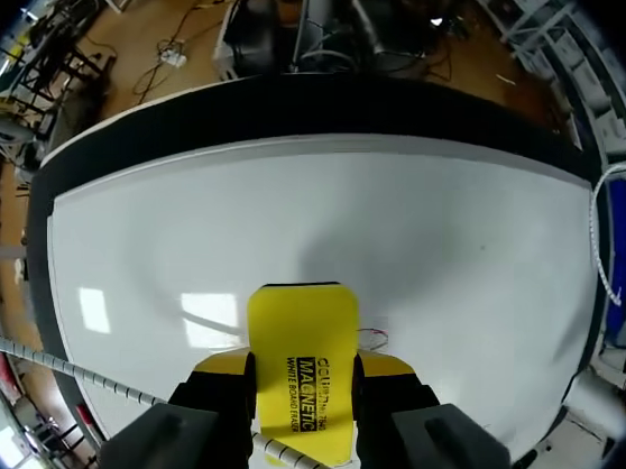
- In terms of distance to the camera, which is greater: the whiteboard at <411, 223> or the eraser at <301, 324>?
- The whiteboard
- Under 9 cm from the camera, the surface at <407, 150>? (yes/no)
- No
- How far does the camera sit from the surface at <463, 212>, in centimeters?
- 17.2 cm
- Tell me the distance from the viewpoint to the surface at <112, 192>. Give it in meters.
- 0.164 m
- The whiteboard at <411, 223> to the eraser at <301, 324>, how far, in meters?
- 0.121 m
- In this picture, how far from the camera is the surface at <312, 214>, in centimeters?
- 16.8 cm
